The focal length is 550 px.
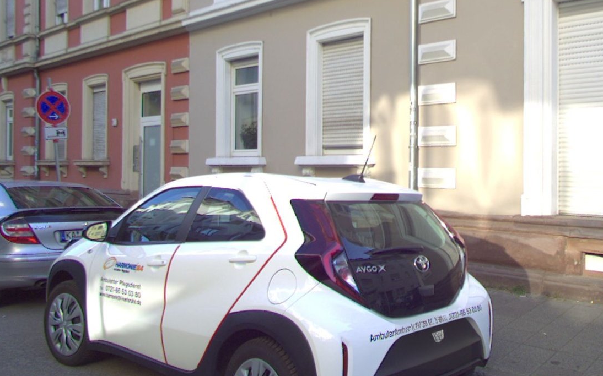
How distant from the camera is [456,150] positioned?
672 centimetres

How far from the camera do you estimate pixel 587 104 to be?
5.79 meters

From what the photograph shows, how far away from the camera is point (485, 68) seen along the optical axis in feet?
21.0

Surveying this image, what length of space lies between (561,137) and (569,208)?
80cm

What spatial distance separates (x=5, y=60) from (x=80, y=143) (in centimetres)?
514

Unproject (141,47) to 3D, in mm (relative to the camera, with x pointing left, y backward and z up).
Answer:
(3466, -12412, 3018)

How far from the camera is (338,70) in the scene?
8.57 metres

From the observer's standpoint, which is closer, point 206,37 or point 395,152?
point 395,152

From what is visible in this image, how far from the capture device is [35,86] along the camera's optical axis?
16410mm

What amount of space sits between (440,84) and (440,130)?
57 centimetres

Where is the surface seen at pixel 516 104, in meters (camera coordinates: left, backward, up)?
(-2.50, -6.13, 0.94)

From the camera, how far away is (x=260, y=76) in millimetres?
10844

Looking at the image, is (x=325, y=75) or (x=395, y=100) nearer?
(x=395, y=100)

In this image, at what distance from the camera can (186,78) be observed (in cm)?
1125

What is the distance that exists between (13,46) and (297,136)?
39.7 feet

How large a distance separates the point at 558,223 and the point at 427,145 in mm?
1930

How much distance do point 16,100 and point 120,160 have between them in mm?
6080

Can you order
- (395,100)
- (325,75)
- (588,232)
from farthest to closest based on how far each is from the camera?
(325,75), (395,100), (588,232)

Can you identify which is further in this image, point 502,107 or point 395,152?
point 395,152

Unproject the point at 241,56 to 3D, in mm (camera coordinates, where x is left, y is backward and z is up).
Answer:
(1066, -10064, 2336)

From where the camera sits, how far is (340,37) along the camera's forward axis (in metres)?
8.35

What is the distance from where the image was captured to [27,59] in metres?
16.4

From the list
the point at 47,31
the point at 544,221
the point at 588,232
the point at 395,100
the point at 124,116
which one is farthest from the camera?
the point at 47,31
